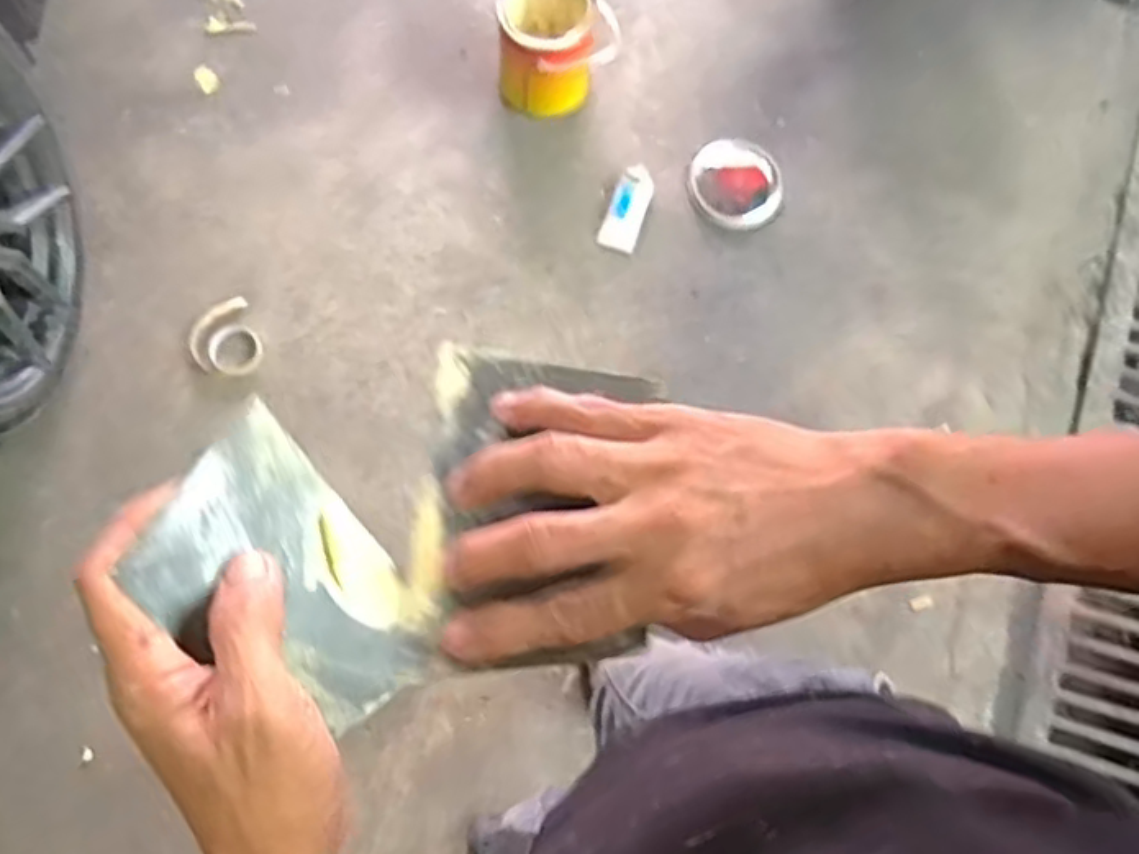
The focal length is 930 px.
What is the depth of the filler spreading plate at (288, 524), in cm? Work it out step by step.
Edge pixels: (183, 478), (378, 710)
Real size ~ 11.5 cm
Size in pixels = sqrt((378 - 183)**2 + (710 - 478)**2) = 303 px
Depth = focal length * real size / size in pixels = 930 * 11.5 / 303 = 35.3 cm
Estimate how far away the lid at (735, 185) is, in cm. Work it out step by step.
Edge pixels: (686, 185), (783, 185)
Real size ~ 16.0 cm
Size in pixels = 783 - 686 = 97 px
Depth = focal length * real size / size in pixels = 930 * 16.0 / 97 = 153.4 cm
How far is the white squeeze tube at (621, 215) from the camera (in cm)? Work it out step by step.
Edge pixels: (641, 164), (611, 252)
Real size ~ 15.2 cm
Size in pixels = sqrt((641 - 611)**2 + (252 - 164)**2) = 93 px
Depth = focal length * real size / size in pixels = 930 * 15.2 / 93 = 152.0 cm
